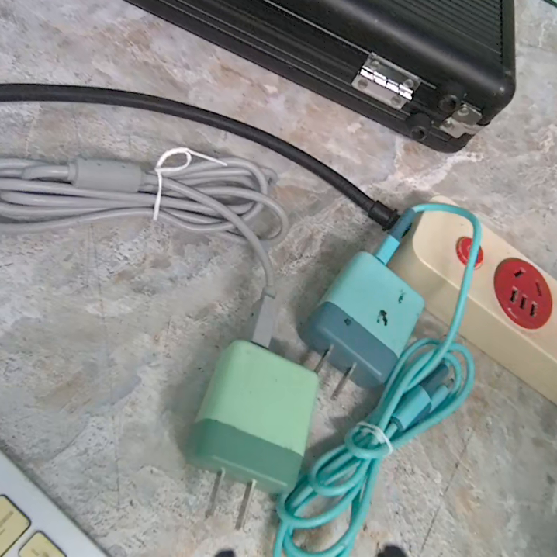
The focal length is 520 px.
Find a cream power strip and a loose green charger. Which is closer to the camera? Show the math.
Cream power strip: at (540, 340), depth ≈ 27.0 cm
Loose green charger: at (258, 430), depth ≈ 19.7 cm
Comparison: 19.7 < 27.0
Closer to the camera: loose green charger
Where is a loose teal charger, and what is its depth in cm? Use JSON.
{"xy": [368, 316], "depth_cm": 23.5}
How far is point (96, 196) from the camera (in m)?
0.23
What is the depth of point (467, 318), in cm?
27.4
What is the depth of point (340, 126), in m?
0.31
